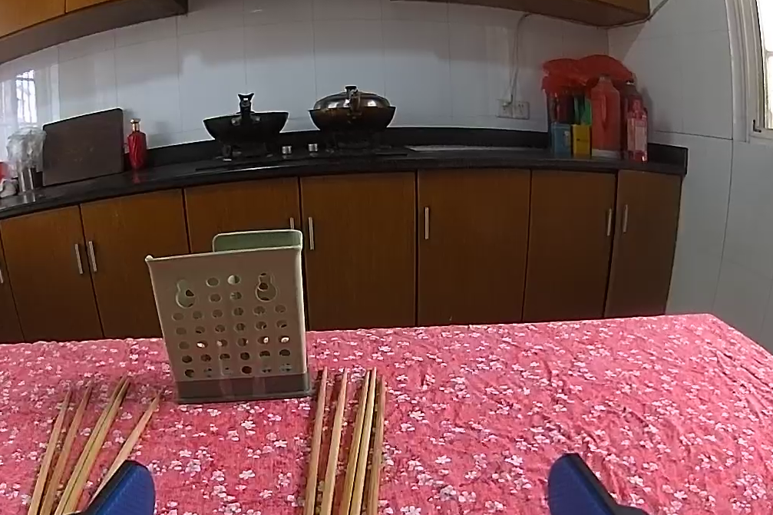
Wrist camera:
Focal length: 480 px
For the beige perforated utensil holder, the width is 12.5 centimetres.
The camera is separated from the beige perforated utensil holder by 38.8 centimetres.
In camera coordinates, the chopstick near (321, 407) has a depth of 40.1 centimetres.
